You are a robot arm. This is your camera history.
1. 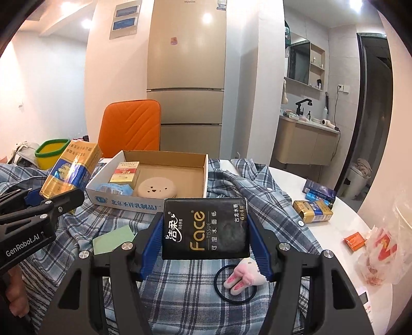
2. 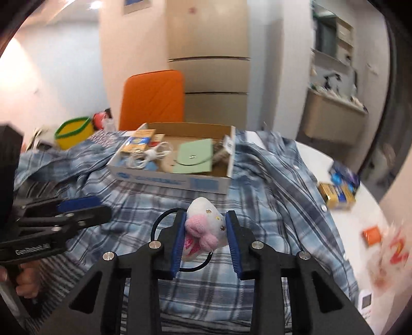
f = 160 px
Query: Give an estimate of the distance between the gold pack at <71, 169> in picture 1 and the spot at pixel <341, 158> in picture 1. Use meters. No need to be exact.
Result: 2.07 metres.
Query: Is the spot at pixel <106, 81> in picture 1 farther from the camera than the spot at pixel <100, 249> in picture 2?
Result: Yes.
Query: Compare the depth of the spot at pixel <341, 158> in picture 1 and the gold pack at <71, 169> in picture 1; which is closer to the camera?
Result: The gold pack at <71, 169> in picture 1.
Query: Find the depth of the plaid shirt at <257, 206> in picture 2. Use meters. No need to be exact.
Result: 0.23 metres.
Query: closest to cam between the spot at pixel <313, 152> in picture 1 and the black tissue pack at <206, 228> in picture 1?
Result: The black tissue pack at <206, 228> in picture 1.
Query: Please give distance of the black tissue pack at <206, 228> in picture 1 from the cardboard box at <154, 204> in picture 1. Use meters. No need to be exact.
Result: 0.17 metres.
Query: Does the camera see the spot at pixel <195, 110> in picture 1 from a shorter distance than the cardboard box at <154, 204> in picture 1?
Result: No.
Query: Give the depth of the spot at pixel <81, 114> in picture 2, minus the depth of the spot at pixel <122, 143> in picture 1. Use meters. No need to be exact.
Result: 1.53 metres.
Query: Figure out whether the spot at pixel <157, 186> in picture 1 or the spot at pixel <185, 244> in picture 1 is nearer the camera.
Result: The spot at pixel <185, 244> in picture 1.
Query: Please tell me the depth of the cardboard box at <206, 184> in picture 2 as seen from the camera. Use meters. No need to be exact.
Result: 0.25 metres.
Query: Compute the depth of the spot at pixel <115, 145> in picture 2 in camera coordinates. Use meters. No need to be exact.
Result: 0.40 metres.
